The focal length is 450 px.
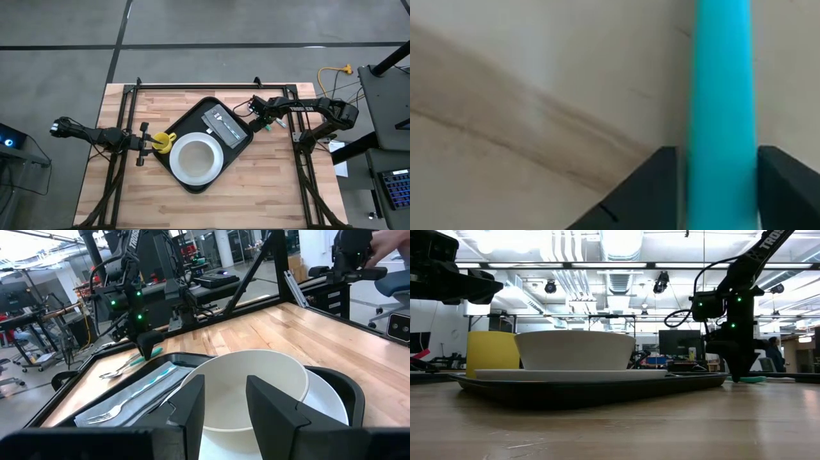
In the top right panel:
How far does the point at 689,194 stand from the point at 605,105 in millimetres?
29

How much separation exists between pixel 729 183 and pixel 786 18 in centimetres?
4.1

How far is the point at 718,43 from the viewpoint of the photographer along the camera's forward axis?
98 millimetres

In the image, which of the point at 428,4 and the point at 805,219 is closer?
the point at 805,219

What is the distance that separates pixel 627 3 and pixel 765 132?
0.046m

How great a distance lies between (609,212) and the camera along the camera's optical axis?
74 mm

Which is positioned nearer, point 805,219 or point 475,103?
point 805,219

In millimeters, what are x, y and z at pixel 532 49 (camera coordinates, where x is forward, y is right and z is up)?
(105, -18, 15)

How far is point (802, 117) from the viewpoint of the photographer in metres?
0.108

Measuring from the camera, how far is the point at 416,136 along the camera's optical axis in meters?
0.110

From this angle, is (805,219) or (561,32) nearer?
(805,219)

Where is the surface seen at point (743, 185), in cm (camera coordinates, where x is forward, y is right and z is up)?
(10.1, 2.9, -1.6)

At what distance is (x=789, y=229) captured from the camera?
0.079 m

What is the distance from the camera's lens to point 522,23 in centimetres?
10.4

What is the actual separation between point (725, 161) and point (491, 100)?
2.17 inches

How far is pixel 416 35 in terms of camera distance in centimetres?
10.5

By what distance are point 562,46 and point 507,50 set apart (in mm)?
12

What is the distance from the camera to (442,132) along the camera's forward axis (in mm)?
110

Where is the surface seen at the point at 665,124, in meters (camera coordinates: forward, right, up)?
(0.109, 0.013, -0.002)

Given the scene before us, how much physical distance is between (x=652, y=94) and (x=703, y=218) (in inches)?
1.23

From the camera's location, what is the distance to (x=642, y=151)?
0.110m
